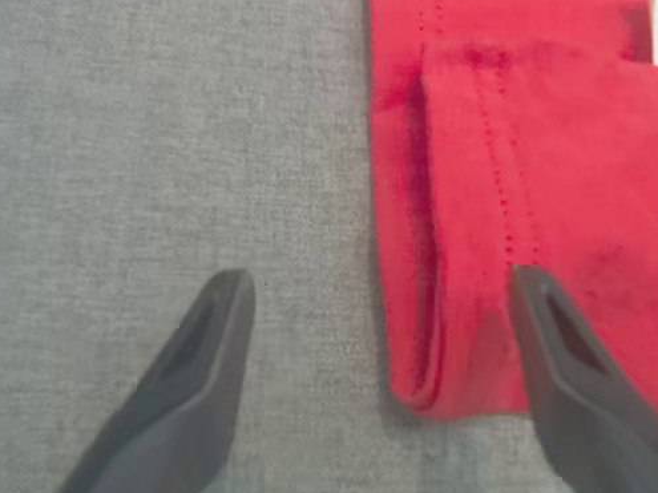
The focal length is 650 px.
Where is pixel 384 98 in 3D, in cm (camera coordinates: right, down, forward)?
(1.3, -3.4, 14.9)

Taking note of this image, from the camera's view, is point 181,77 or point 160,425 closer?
point 160,425

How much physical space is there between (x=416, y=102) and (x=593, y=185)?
1.69 inches

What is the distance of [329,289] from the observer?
0.439 feet

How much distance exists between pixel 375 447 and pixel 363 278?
0.03 metres

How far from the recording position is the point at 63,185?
0.453 ft

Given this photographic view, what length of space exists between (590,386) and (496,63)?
8.8 centimetres

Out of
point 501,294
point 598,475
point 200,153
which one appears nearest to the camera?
point 598,475

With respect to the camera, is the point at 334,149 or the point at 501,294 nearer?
the point at 501,294

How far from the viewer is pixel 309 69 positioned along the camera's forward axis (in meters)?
0.15

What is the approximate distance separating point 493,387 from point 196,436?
64 mm

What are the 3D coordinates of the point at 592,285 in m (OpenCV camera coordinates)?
(0.051, 0.008, 0.124)

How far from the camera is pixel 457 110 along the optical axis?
137 millimetres

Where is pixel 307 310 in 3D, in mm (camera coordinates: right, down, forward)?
(-4, 12, 132)

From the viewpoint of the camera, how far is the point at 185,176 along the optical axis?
5.54 inches

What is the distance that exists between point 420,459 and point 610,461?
0.06 m

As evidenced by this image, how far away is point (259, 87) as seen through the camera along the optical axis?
0.494 feet

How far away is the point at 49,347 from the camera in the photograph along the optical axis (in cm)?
12.7

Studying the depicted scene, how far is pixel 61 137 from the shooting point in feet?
0.47

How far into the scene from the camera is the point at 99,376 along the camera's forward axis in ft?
0.41

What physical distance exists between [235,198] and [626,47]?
0.341ft

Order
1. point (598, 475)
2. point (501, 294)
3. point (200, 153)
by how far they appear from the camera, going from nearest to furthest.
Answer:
point (598, 475)
point (501, 294)
point (200, 153)

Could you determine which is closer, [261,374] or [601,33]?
[261,374]
